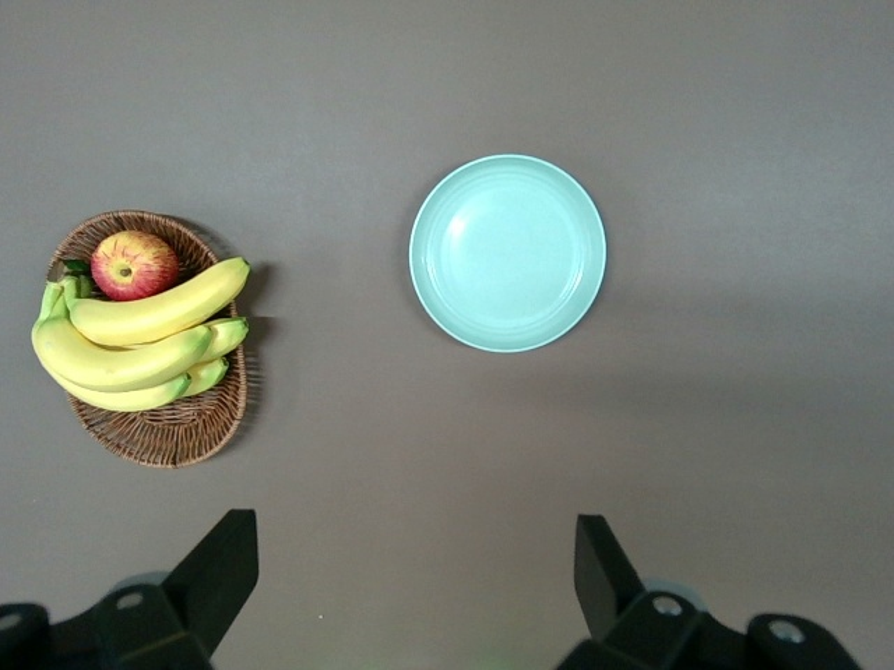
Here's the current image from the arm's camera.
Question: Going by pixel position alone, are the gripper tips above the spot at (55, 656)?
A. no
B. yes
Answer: B.

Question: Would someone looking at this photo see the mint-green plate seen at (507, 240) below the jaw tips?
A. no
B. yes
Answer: A.

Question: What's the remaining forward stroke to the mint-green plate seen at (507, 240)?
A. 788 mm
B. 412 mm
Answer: B.

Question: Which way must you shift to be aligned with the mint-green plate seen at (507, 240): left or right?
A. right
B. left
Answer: A.

